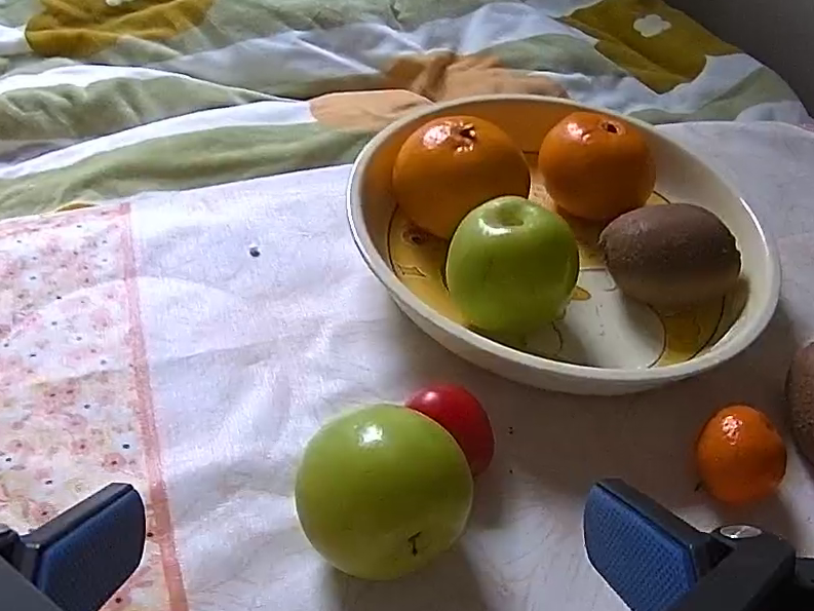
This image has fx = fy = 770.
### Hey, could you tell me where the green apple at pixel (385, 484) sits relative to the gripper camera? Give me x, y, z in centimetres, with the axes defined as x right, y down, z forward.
[0.6, 4.9, 22.3]

